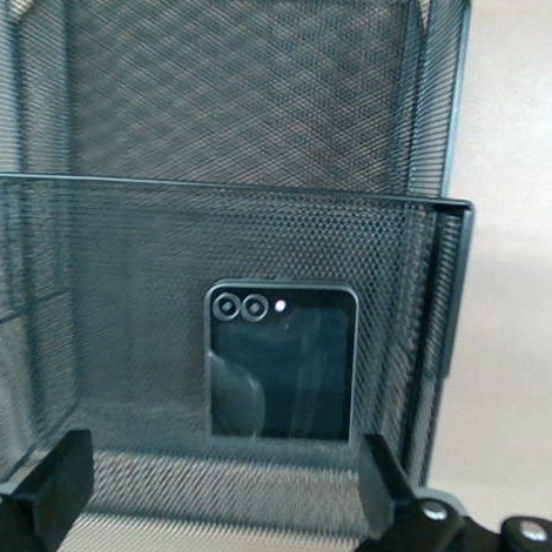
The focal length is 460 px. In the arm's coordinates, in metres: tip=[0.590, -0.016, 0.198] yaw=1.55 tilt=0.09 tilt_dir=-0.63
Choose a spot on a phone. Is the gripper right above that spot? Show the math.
Phone: pixel (278, 338)
Going straight down, the gripper lands at: (242, 380)
Gap right in the picture ≈ 0.018 m
Gap up in the picture ≈ 0.021 m
Picture right, in the arm's axes = (cos(yaw), sin(yaw)) = (cos(1.55), sin(1.55)) = (0.021, 1.000)
Picture up, in the arm's axes = (-sin(yaw), cos(yaw)) = (-1.000, 0.021)
Move = gap right × picture right + gap up × picture up = 0.018 × (0.021, 1.000) + 0.021 × (-1.000, 0.021) = (-0.021, 0.018) m
Target = tip + move = (0.590, -0.016) + (-0.021, 0.018) = (0.569, 0.002) m
Distance to move = √((-0.021)² + 0.018²) = 0.028 m
Lined up (within 0.02 m)? 0.028 ≥ 0.02, so no
